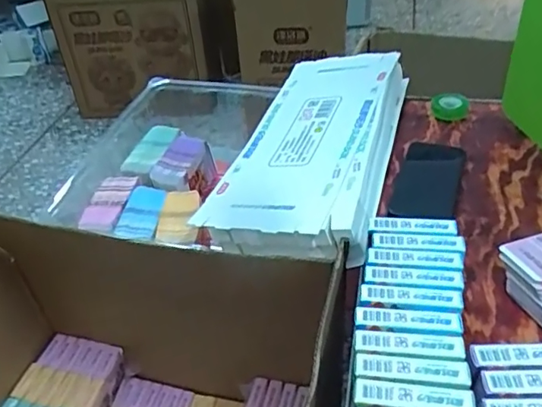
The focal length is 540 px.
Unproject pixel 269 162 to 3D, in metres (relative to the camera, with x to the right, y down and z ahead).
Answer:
(-0.003, -0.058, 0.758)

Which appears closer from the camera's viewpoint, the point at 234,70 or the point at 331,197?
the point at 331,197

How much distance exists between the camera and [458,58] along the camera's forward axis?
49.22 inches

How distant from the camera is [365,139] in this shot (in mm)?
728

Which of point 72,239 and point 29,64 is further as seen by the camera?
point 29,64

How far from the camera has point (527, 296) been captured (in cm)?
55.3

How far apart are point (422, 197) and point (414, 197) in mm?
11

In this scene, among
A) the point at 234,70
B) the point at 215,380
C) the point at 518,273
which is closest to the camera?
the point at 518,273

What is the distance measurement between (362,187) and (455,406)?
0.30 meters

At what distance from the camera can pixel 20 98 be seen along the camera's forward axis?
7.569ft

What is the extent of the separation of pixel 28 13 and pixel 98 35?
0.91 metres

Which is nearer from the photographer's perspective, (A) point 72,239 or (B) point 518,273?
(B) point 518,273

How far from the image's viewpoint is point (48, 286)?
0.85m

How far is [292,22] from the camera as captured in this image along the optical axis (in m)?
1.54

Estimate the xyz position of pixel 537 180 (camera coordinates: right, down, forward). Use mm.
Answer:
(351, -31, 715)

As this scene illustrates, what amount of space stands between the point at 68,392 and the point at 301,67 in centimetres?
67.6

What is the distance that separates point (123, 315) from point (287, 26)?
1021mm

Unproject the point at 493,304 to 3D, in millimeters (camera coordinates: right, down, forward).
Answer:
(234, 106, 570)

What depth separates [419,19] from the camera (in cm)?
248.5

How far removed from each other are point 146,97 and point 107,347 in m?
0.46

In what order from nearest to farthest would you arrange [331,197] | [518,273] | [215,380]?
[518,273]
[331,197]
[215,380]

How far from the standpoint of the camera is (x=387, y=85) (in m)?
0.83

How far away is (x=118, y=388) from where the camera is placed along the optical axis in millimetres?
965
